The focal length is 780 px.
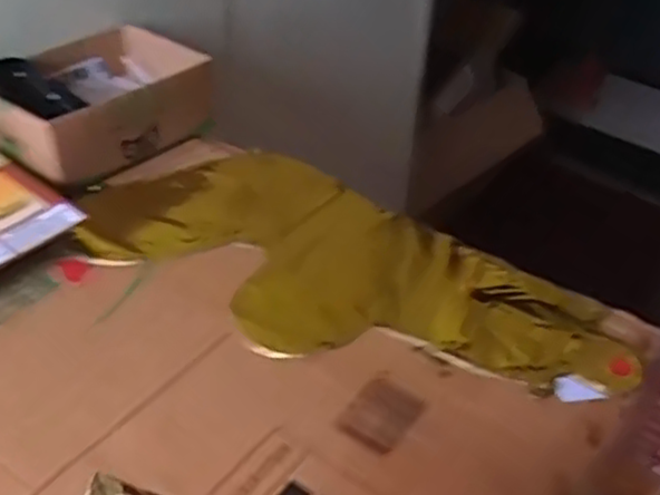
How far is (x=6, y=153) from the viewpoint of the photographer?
690mm

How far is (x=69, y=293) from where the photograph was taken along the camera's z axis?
58.0 cm

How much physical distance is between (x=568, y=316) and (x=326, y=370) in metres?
0.195

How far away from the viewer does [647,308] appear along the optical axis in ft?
7.756

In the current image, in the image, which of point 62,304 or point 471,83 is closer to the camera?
point 62,304

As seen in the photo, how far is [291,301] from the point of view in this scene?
582 mm

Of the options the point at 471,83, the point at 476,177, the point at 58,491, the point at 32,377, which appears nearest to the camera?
the point at 58,491

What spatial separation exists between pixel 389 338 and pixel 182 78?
0.342 metres

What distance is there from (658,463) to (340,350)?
0.640 metres

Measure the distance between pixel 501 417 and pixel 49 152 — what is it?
1.398 ft

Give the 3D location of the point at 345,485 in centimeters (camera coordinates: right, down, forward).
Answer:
(0.9, 13.9, 45.8)

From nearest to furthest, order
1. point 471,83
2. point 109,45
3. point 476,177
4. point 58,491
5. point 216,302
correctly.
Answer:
1. point 58,491
2. point 216,302
3. point 109,45
4. point 471,83
5. point 476,177

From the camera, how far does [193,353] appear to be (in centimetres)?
52.8

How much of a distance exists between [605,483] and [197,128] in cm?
59.5

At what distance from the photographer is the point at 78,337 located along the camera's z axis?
0.546 meters

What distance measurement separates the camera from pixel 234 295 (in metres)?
0.570

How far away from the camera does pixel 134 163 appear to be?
0.725 m

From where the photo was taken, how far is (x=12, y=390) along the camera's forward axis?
1.651 ft

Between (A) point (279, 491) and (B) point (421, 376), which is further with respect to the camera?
(B) point (421, 376)

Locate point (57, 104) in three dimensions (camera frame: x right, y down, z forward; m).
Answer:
(-0.251, -0.132, 0.721)

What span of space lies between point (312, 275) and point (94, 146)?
0.235 meters

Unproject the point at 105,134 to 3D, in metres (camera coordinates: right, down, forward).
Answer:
(-0.197, -0.099, 0.687)
